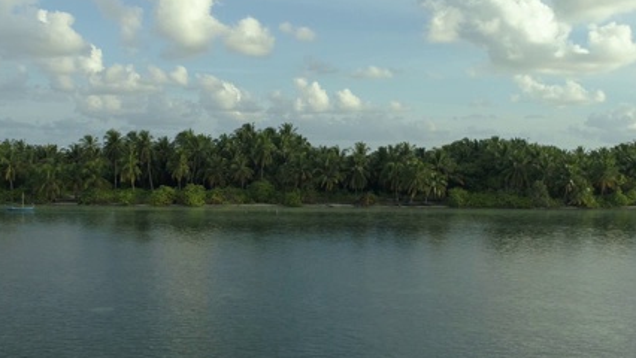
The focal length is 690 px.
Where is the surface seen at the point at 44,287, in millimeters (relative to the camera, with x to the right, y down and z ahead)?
(-23928, 9478, 59407)

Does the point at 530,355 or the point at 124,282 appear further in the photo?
the point at 124,282

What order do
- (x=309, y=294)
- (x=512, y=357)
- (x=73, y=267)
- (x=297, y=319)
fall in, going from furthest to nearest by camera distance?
(x=73, y=267), (x=309, y=294), (x=297, y=319), (x=512, y=357)

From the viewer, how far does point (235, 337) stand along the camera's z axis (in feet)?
143

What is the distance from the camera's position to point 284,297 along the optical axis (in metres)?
56.9

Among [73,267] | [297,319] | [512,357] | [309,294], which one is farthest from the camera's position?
[73,267]

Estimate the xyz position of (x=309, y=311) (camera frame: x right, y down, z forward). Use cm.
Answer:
(-63, 1004, 5196)

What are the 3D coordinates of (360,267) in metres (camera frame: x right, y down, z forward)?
(4.60, 9.66, 74.50)

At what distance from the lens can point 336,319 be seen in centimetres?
4910

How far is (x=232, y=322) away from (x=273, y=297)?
9621mm

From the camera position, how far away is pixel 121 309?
5113 cm

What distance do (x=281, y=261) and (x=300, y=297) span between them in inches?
797

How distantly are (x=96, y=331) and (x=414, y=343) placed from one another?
2052cm

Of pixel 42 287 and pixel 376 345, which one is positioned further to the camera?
pixel 42 287

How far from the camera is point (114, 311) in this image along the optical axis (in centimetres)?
5062

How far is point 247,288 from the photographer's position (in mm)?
60414

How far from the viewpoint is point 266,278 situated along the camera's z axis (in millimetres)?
66040

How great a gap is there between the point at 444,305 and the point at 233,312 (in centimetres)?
1701

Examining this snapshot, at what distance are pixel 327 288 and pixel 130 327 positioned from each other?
20825 mm

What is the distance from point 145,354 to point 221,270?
30171 millimetres

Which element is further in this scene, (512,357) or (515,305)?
(515,305)

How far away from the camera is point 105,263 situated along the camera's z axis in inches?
2905

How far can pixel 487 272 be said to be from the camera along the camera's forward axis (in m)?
72.1
